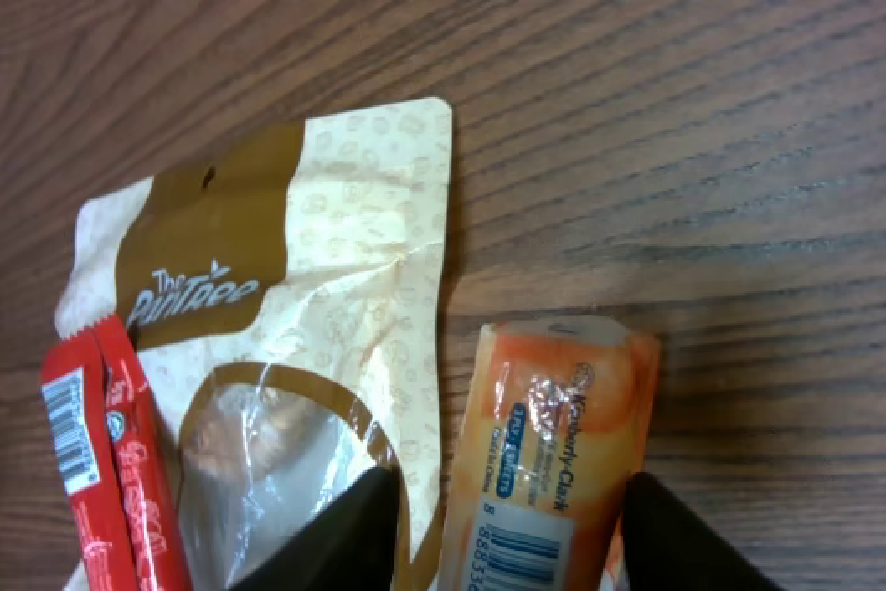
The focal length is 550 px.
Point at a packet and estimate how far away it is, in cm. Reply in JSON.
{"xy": [550, 451], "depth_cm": 8.3}
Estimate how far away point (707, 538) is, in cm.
6.8
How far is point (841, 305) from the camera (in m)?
0.116
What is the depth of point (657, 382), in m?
0.129
